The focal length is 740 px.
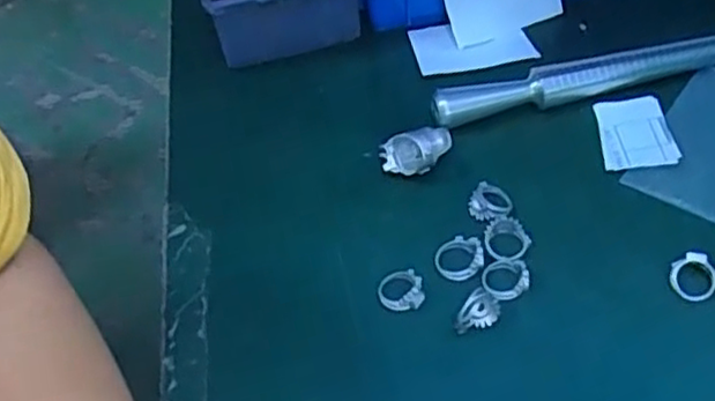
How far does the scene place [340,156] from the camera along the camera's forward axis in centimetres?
42.1

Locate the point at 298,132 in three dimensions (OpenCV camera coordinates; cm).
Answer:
(-3.5, -4.0, 44.3)

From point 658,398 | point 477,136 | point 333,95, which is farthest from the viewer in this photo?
point 333,95

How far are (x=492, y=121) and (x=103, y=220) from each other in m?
1.155

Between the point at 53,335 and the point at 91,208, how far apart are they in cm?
127.8

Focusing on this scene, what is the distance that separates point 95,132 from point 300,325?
138.8 centimetres

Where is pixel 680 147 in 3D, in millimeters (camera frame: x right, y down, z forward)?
(173, -28, 392)

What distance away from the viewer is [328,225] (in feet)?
1.283

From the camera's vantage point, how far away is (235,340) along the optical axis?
351 mm

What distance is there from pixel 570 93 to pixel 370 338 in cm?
18.3

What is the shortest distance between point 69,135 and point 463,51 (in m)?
1.340

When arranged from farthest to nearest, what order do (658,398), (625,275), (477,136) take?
(477,136), (625,275), (658,398)

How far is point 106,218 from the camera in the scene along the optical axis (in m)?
1.429

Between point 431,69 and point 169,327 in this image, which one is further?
point 431,69

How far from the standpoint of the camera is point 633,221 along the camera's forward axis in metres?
0.367

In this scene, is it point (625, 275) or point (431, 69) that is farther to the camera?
point (431, 69)

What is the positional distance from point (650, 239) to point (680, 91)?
11.1 centimetres

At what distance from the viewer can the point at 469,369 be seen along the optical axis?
13.10 inches

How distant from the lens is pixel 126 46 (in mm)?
1809

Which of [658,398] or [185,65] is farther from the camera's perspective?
[185,65]

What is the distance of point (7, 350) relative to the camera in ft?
0.800

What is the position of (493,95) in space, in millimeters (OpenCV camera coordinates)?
(77, -59, 416)

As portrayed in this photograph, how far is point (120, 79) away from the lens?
1719 mm
